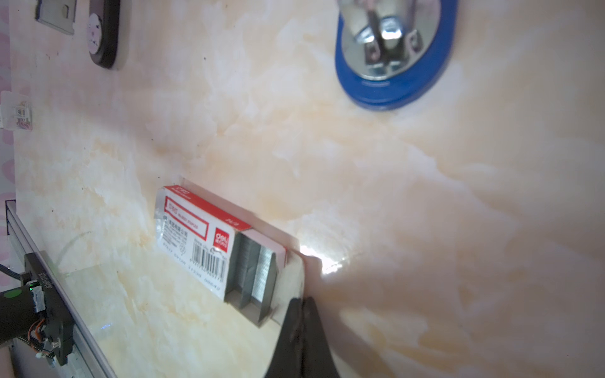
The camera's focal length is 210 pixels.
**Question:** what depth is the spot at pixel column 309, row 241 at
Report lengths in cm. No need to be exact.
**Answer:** 10 cm

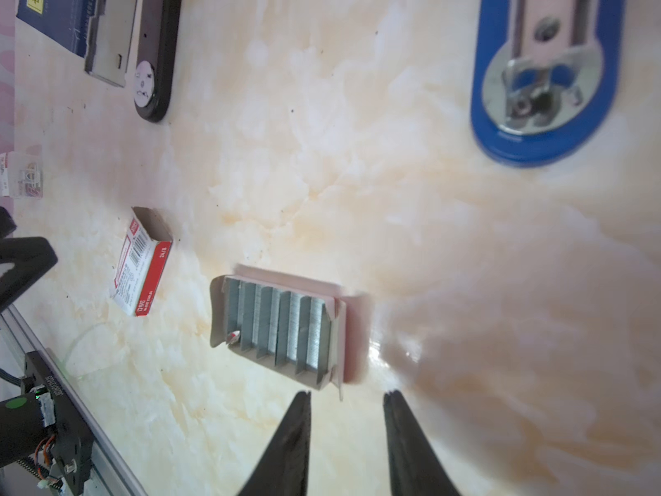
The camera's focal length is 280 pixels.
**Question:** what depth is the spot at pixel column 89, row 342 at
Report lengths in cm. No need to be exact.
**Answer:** 30 cm

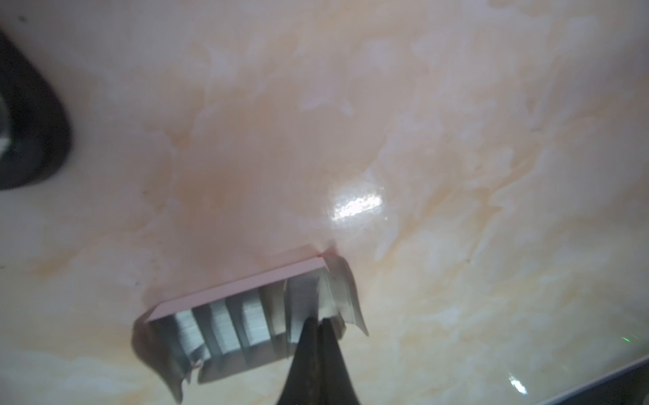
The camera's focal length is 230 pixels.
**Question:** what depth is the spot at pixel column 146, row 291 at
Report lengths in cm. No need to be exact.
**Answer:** 9 cm

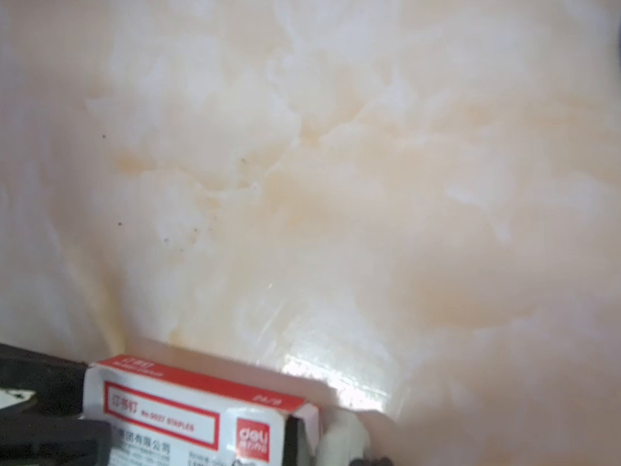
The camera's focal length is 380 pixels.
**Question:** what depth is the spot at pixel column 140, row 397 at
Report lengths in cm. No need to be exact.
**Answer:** 12 cm

